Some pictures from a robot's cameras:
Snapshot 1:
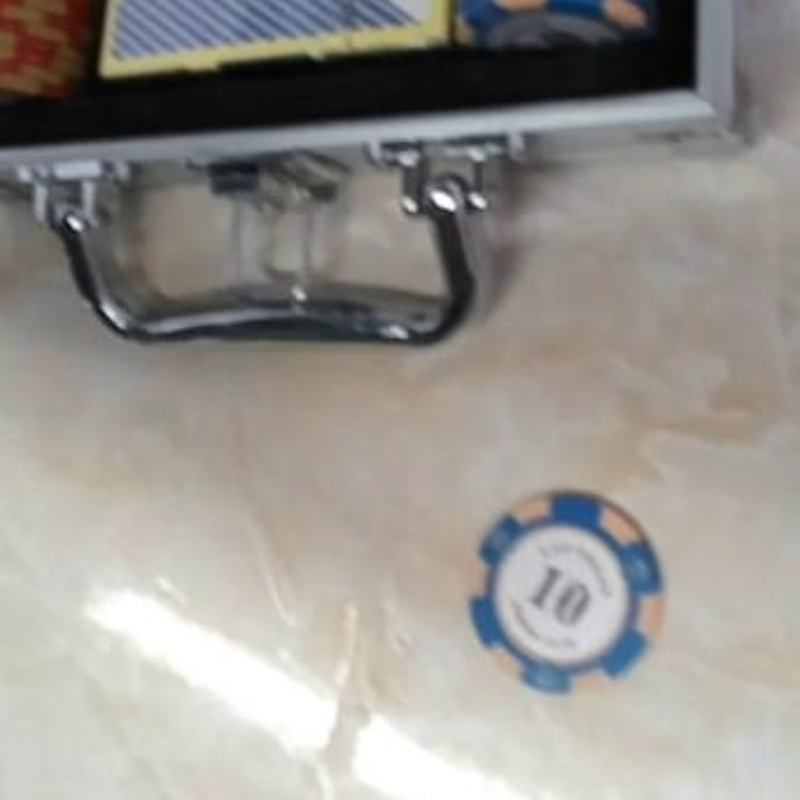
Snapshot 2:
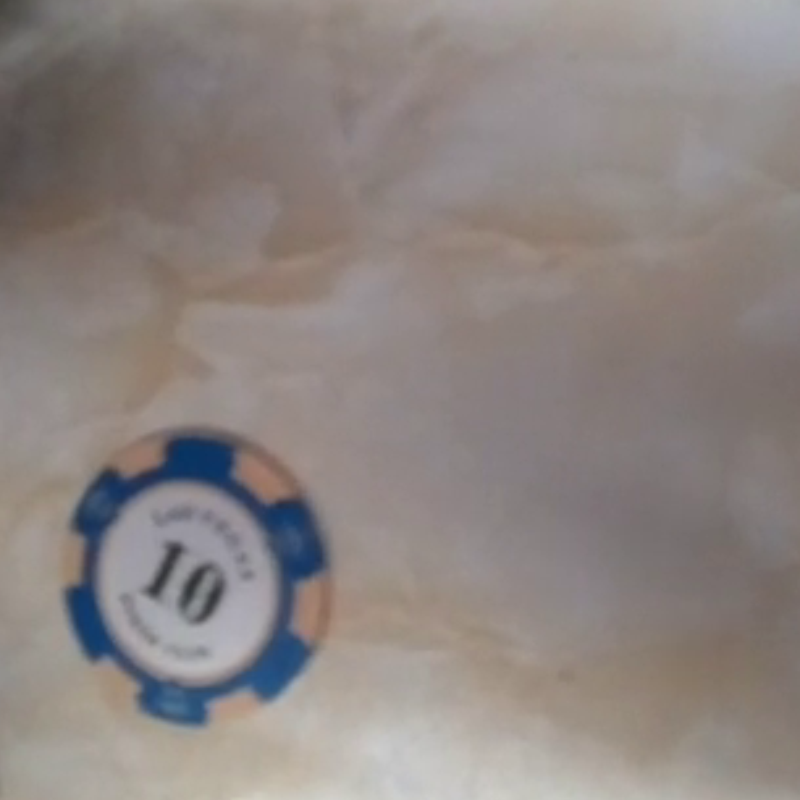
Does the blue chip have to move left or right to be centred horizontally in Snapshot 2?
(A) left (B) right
(B) right
